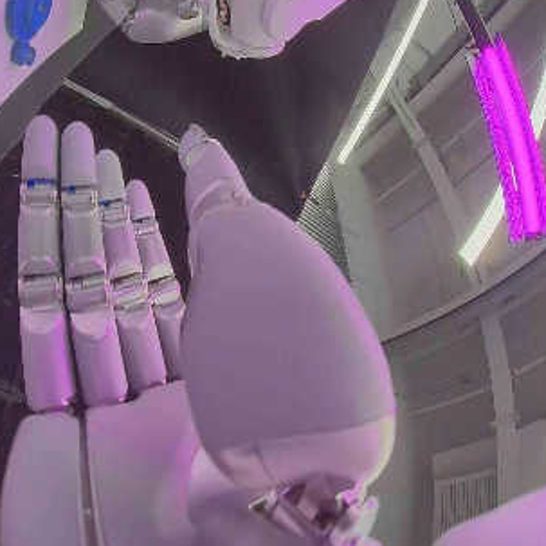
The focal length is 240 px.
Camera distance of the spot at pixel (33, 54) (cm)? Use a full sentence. The camera sees the spot at pixel (33, 54) at a depth of 11 cm.
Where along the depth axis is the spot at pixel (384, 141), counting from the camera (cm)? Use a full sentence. From the viewpoint of this photo, the spot at pixel (384, 141) is 255 cm away.
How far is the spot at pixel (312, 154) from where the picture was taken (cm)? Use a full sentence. The distance from the camera to the spot at pixel (312, 154) is 131 cm.
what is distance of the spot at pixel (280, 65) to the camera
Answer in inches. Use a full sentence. The spot at pixel (280, 65) has a depth from the camera of 38 in.
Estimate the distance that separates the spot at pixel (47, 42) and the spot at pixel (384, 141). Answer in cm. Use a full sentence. Measured in 3D, the distance from the spot at pixel (47, 42) to the spot at pixel (384, 141) is 304 cm.
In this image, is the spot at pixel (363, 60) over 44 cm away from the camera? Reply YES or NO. YES
